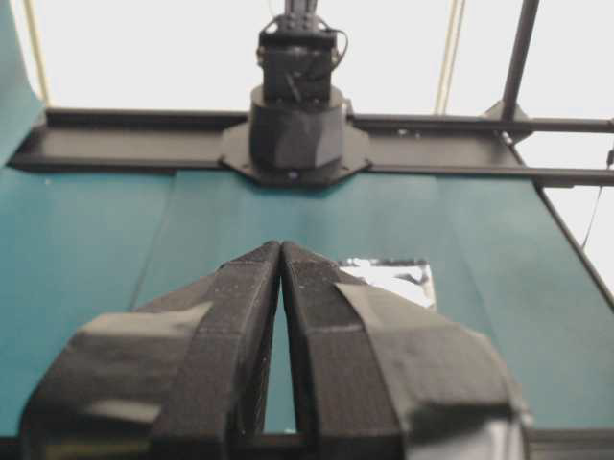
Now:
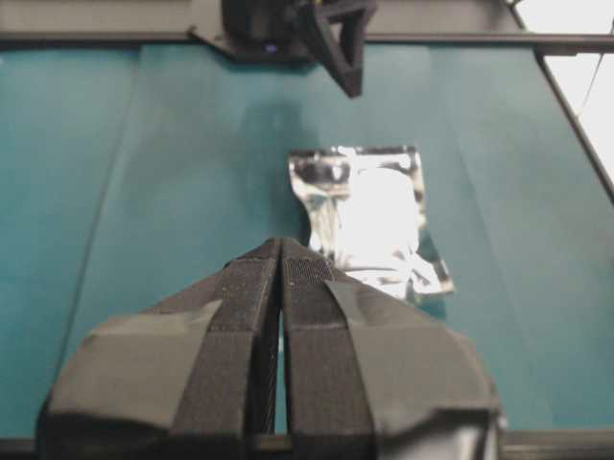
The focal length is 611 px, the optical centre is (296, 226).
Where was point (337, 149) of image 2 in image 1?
[353, 260]
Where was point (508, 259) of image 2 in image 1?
[517, 362]
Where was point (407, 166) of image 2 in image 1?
[418, 277]
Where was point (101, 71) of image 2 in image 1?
[137, 191]
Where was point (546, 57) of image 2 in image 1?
[545, 188]
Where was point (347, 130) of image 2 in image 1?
[362, 246]
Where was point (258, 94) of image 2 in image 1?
[280, 213]
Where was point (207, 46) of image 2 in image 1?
[235, 172]
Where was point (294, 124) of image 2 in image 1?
[312, 239]
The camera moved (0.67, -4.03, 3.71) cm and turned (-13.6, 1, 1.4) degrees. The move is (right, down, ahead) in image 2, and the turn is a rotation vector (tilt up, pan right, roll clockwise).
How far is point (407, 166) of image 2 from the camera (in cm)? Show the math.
Same point in image 1: (418, 277)
Lens distortion: small
With the camera's turn undone = (418, 277) rotated by (13.6, -1, -1.4) degrees = (407, 128)
Shift in y = 128 - 166 = -38 px
Pixels from centre = 128 - 226 = -98 px
Depth = (focal length * move down - pixels from centre * move ahead) / shift = (611 * (-4.03) - (-98) * 3.71) / (-38) = (-2462.33 - (-363.58)) / (-38) = -2098.75 / (-38) = 55.2 cm
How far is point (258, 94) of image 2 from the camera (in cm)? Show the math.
Same point in image 1: (280, 213)
Lens distortion: small
With the camera's turn undone = (280, 213) rotated by (13.6, -1, -1.4) degrees = (266, 65)
Shift in y = 65 - 94 = -29 px
Pixels from centre = 65 - 226 = -161 px
Depth = (focal length * move down - pixels from centre * move ahead) / shift = (611 * (-4.03) - (-161) * 3.71) / (-29) = (-2462.33 - (-597.31)) / (-29) = -1865.02 / (-29) = 64.3 cm
